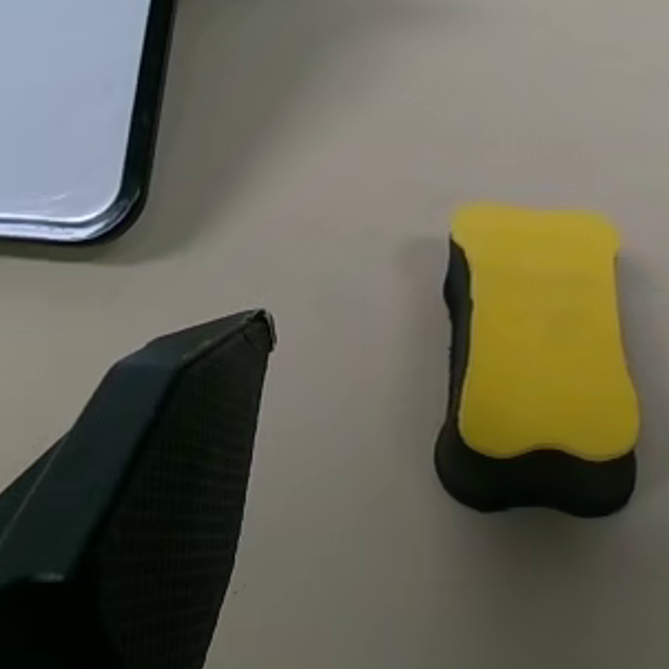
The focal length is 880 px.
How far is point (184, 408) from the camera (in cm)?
7.5
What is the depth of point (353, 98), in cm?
26.3
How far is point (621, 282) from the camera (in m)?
0.210
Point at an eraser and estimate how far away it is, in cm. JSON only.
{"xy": [541, 419], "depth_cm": 15.3}
